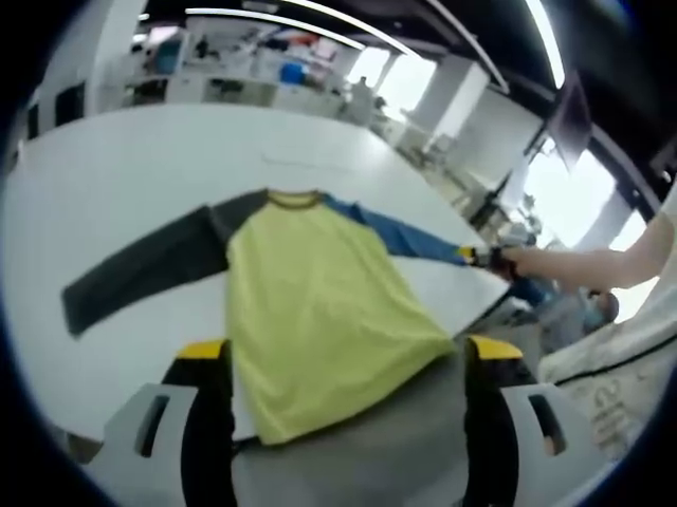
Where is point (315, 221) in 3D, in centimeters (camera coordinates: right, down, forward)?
(-6.3, -5.3, 44.5)

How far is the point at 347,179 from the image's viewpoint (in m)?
0.647

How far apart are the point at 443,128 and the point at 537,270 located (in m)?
4.303

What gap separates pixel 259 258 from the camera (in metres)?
0.325

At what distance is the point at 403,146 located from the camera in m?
3.675

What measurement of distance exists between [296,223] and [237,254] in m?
0.144

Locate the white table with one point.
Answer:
(127, 180)

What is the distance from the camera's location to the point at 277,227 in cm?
39.1

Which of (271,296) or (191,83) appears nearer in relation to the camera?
(271,296)

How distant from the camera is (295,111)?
82.62 inches

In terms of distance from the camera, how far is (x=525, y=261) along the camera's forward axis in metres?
0.383

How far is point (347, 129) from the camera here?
107.6 cm

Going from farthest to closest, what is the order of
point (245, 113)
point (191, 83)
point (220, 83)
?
point (220, 83) > point (191, 83) > point (245, 113)

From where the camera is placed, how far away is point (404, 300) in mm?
377

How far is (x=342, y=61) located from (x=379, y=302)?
5874 millimetres

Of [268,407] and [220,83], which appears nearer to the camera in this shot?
[268,407]

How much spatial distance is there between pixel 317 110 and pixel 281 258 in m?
2.440

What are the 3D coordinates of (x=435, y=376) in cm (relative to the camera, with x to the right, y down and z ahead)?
(14.2, 20.9, 30.2)
